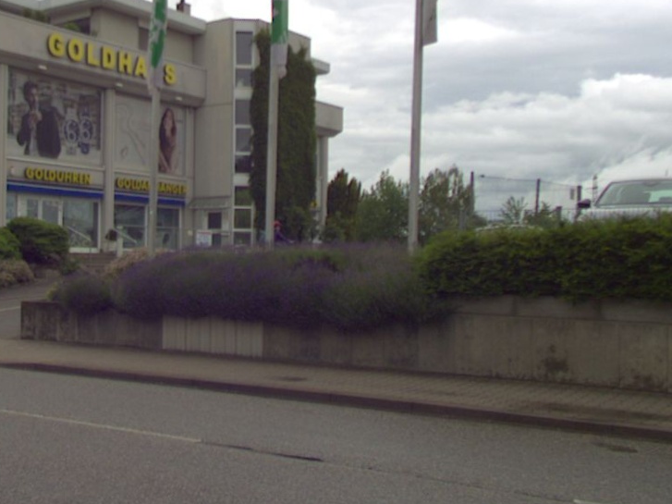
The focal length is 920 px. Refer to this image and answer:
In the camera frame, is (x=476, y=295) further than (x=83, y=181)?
No

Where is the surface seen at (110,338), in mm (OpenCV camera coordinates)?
(-3862, 1458, 15496)

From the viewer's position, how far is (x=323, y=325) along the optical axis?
1342 cm

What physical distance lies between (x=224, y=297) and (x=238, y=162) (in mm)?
33971

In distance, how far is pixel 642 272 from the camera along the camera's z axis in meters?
11.6

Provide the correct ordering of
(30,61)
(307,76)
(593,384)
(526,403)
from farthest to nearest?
(307,76) → (30,61) → (593,384) → (526,403)

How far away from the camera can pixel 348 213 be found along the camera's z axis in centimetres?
4707

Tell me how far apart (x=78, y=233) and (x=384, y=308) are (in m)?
27.6

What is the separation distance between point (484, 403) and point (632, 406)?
1493 millimetres

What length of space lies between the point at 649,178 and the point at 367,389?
618 cm

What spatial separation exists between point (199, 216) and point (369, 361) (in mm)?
31749

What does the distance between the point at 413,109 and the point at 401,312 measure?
3.13 meters

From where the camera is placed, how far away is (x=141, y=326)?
15100 millimetres

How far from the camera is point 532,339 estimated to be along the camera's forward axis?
478 inches

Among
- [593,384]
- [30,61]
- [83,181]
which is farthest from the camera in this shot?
[83,181]

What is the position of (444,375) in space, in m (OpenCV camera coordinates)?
(1.34, 1.55, 12.48)

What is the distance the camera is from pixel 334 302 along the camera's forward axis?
13147mm

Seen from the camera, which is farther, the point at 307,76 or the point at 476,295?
the point at 307,76

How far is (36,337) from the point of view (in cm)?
1638

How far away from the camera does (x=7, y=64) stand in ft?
109

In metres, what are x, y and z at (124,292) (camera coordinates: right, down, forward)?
(-3.48, 0.66, 14.89)

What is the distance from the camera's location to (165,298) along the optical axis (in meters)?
14.6

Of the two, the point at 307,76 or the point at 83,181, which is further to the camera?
the point at 307,76
